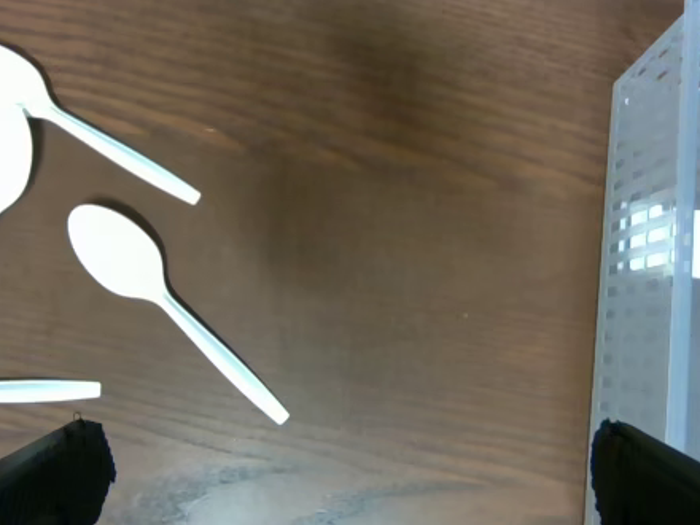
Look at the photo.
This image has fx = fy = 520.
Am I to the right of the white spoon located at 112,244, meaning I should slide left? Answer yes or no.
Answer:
yes
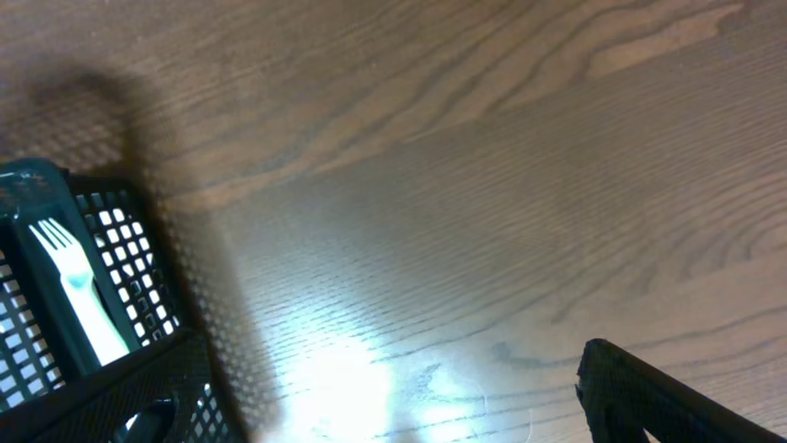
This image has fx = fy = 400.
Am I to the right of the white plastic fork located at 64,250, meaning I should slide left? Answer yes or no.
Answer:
yes
